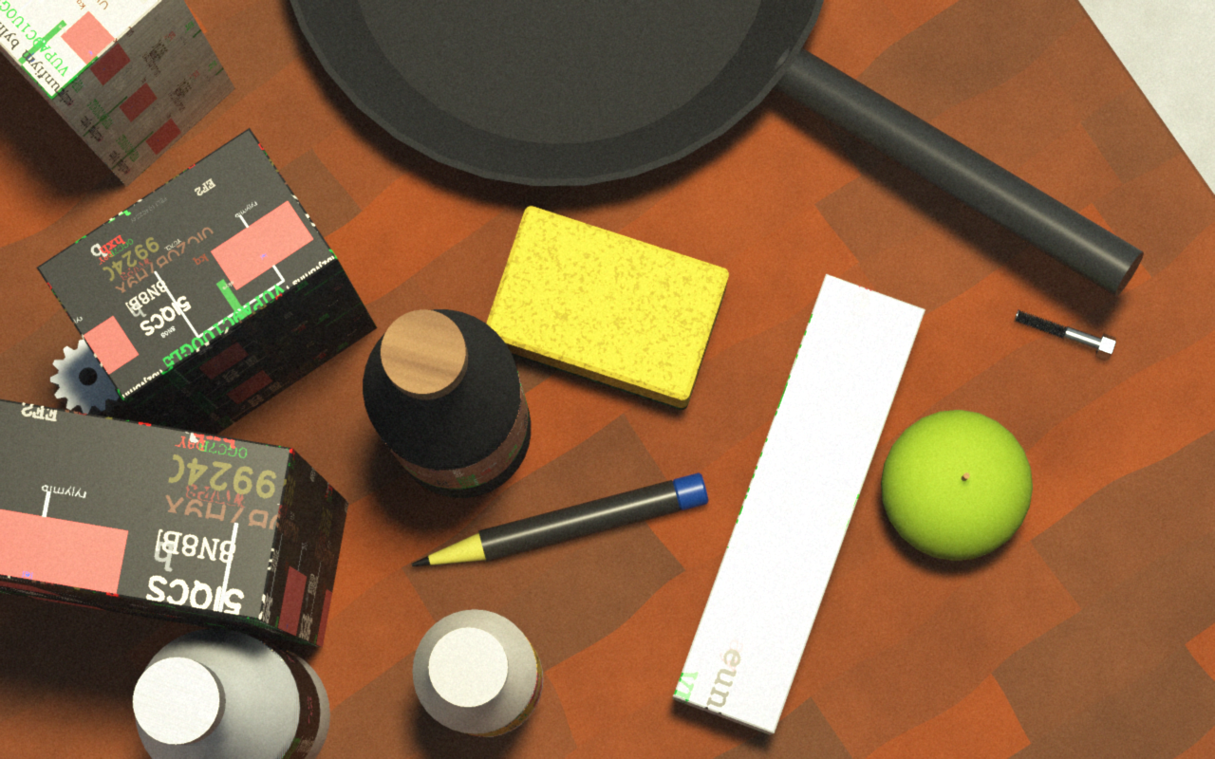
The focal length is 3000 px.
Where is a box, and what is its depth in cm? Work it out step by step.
Position in the image: (209, 292)
Opposite edges: (101, 367), (316, 226)
Size in pixels = √((316 - 101)² + (367 - 226)²) = 257 px
True size ≈ 9.5 cm
Distance = focal length · true size / size in pixels = 3000 · 9.5 / 257 = 110.9 cm
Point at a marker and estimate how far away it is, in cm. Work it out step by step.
Position in the image: (575, 522)
Opposite edges: (412, 564), (705, 487)
Size in pixels = √((705 - 412)² + (564 - 487)²) = 303 px
True size ≈ 12.9 cm
Distance = focal length · true size / size in pixels = 3000 · 12.9 / 303 = 127.7 cm
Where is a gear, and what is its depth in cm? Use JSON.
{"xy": [78, 385], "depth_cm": 127.1}
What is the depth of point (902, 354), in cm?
124.9
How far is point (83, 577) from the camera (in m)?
1.069
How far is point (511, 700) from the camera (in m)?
1.166
